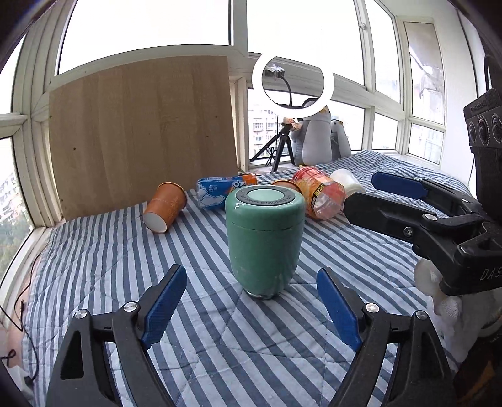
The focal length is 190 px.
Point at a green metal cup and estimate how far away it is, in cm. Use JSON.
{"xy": [265, 216], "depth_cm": 15.2}
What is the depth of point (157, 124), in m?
0.42
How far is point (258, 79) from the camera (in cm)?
49.9
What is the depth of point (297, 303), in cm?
20.2
